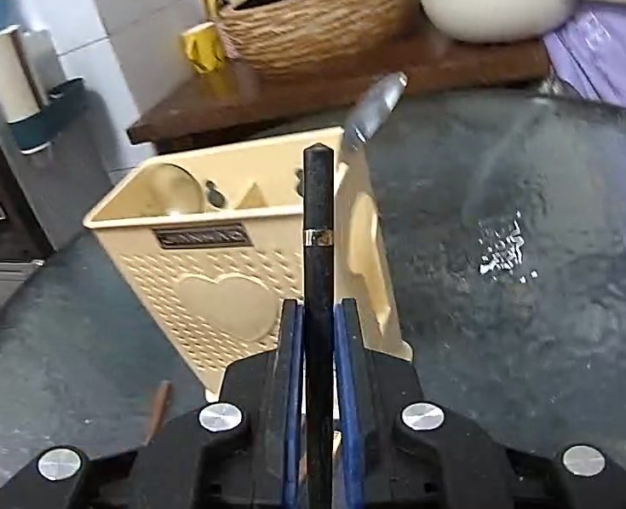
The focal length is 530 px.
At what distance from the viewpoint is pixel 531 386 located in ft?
0.924

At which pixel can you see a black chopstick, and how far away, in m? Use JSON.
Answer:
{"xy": [318, 243], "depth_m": 0.113}

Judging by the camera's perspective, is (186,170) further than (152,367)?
No

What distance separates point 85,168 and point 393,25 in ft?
2.408

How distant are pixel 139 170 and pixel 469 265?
0.802 feet

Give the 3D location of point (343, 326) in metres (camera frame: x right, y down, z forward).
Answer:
(0.007, 0.016, 0.116)

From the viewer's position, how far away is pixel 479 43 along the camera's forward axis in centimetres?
75.5

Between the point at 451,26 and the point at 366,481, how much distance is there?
2.664 ft

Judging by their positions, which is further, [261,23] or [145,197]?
[261,23]

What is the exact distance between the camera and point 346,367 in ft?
0.332

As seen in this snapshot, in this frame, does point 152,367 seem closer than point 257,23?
Yes

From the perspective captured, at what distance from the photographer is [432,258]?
40.6cm

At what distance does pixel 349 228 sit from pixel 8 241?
1.049 meters

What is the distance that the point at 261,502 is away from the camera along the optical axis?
71 millimetres

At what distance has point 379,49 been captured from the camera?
0.872 metres

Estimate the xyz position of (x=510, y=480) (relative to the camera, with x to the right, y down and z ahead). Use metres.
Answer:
(0.029, 0.035, 0.070)

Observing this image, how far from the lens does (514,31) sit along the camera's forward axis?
699 mm

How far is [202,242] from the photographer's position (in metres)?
0.238
